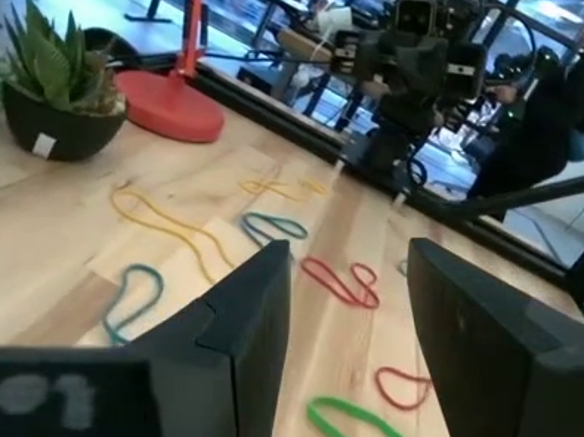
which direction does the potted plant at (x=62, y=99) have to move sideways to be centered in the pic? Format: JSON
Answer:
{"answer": "right"}
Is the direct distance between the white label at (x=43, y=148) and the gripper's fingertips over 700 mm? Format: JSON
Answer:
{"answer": false}
